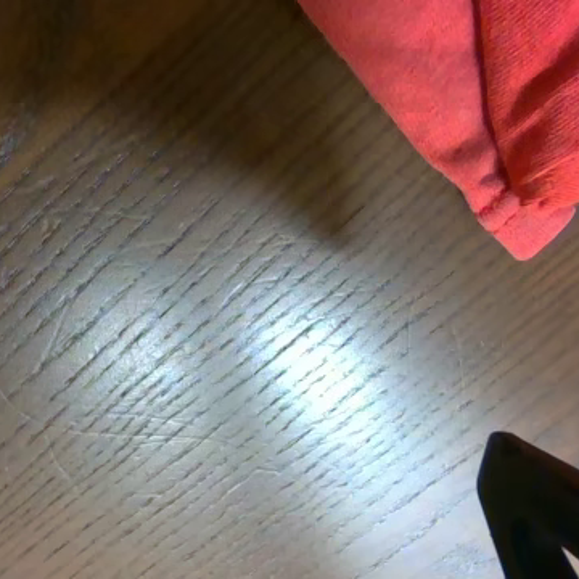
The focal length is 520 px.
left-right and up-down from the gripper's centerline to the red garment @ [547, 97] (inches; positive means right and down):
[+2.4, -2.5]
